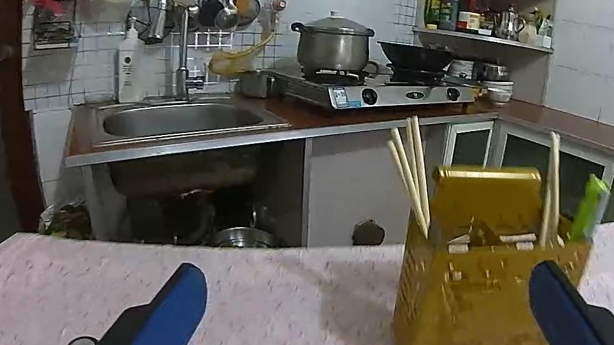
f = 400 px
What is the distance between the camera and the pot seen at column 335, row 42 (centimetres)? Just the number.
123
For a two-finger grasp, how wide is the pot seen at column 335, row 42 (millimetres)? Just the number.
233
